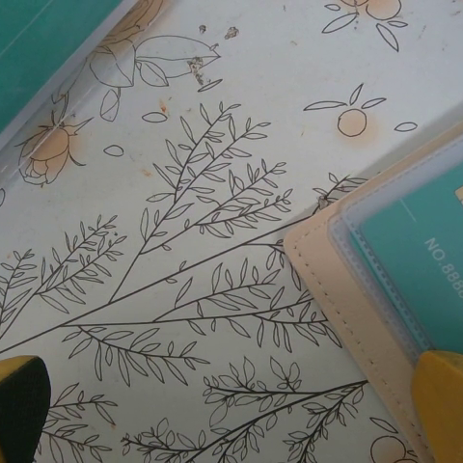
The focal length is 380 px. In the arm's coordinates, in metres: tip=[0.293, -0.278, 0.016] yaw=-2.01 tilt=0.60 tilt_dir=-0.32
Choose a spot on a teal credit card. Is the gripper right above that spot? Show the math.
Teal credit card: at (458, 242)
Going straight down, the gripper lands at: (233, 365)
Gap right in the image ≈ 0.058 m
Gap up in the image ≈ 0.030 m
Image right, in the arm's axes = (cos(yaw), sin(yaw)) = (cos(-2.01), sin(-2.01)) = (-0.425, -0.905)
Image up, in the arm's axes = (-sin(yaw), cos(yaw)) = (0.905, -0.425)
Move = gap right * image right + gap up * image up = 0.058 * (-0.425, -0.905) + 0.030 * (0.905, -0.425) = (0.002, -0.065) m
Goal = tip + move = (0.293, -0.278) + (0.002, -0.065) = (0.295, -0.343) m
Distance to move = sqrt(0.002^2 + (-0.065)^2) = 0.065 m
Lined up (within 0.02 m)? 0.065 >= 0.02, so no
